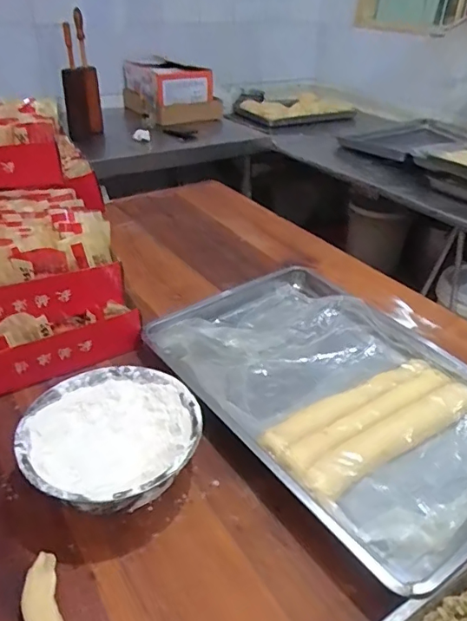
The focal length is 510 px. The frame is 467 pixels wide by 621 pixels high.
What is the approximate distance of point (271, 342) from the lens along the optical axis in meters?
0.913

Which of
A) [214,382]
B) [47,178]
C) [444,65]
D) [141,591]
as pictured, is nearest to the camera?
[141,591]

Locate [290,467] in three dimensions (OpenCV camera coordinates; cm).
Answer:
(7.4, 20.3, 65.8)

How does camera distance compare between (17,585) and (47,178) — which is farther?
(47,178)

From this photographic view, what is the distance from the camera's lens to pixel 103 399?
72.6cm

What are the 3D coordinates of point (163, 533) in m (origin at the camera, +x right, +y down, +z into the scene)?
(-0.085, 0.271, 0.624)

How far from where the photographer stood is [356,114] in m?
2.395

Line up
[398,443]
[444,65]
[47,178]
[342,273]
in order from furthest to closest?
[444,65], [342,273], [47,178], [398,443]

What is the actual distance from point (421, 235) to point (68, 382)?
1.882 metres

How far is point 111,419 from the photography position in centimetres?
70.6

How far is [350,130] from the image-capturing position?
7.924 ft

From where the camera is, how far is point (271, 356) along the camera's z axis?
35.66 inches

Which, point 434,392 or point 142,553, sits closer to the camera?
point 142,553

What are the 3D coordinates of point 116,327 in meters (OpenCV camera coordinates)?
(-0.200, 0.029, 0.873)

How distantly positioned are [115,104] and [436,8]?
4.793 ft

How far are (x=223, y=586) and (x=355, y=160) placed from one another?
1.713 meters

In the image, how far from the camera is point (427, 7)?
211.7 centimetres

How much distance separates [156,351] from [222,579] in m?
0.422

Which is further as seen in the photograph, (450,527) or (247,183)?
(247,183)

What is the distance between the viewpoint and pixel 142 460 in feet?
2.161

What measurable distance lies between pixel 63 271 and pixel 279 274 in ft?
1.435

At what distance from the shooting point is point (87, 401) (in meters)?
0.716

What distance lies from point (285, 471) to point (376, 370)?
0.299m
